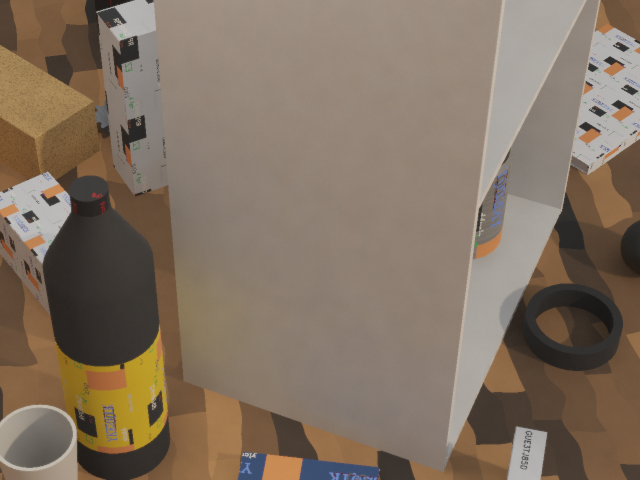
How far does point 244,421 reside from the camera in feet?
4.32

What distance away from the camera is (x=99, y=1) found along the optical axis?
1.71 metres

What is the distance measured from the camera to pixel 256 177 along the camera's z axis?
3.700 ft

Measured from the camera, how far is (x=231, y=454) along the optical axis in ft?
4.23

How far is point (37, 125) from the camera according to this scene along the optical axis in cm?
150.7

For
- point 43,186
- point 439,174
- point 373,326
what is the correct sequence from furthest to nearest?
1. point 43,186
2. point 373,326
3. point 439,174

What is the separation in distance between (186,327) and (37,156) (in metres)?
0.33

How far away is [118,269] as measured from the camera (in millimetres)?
1104

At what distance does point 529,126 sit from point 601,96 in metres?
0.22

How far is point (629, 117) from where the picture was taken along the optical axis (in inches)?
63.92

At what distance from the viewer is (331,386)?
4.146 ft

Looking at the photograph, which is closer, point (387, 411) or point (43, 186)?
point (387, 411)

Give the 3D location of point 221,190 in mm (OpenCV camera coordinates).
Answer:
(-80, -40, 1154)

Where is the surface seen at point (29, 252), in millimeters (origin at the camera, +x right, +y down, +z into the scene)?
(-281, 12, 1375)

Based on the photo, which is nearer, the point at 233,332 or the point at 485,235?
the point at 233,332

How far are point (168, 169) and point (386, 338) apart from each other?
0.753 ft

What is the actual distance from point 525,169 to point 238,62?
53.1 cm
